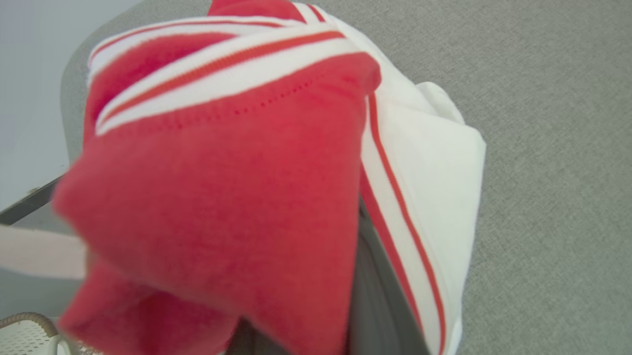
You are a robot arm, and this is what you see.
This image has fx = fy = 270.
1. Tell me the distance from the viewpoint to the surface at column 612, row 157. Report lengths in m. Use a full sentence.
The camera is separated from the surface at column 612, row 157 by 0.173 metres.
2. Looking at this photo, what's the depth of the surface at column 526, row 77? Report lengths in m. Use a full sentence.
From the viewpoint of this photo, the surface at column 526, row 77 is 0.189 metres away.
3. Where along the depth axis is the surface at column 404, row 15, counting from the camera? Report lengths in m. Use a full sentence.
The photo places the surface at column 404, row 15 at a depth of 0.210 metres.
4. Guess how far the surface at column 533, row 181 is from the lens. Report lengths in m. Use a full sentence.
The range from the camera to the surface at column 533, row 181 is 0.172 metres.
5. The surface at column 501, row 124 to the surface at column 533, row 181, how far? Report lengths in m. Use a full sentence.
The real-world distance between the surface at column 501, row 124 and the surface at column 533, row 181 is approximately 0.043 metres.
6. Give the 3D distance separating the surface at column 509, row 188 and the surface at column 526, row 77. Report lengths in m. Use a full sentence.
The 3D distance between the surface at column 509, row 188 and the surface at column 526, row 77 comes to 0.086 metres.
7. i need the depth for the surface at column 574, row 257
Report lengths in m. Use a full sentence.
Along the camera's viewing axis, the surface at column 574, row 257 is 0.161 metres out.
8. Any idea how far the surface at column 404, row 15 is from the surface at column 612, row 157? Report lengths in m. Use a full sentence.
The Euclidean distance from the surface at column 404, row 15 to the surface at column 612, row 157 measures 0.176 metres.
